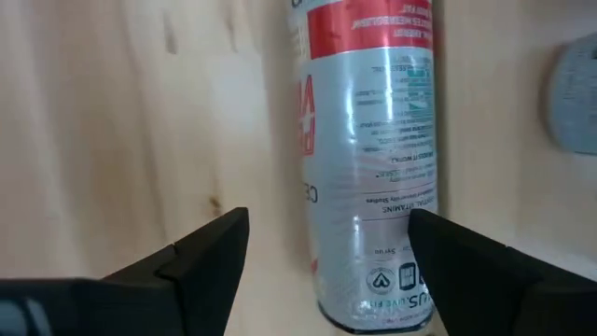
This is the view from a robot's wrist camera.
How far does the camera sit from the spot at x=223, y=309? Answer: 8.4 cm.
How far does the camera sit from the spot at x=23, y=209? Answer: 11.5 cm.
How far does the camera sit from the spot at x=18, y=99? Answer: 11.0 cm.
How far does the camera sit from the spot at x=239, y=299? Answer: 14.8 cm.
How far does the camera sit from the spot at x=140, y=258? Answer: 13.1 cm.
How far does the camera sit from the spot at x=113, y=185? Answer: 12.4 cm.
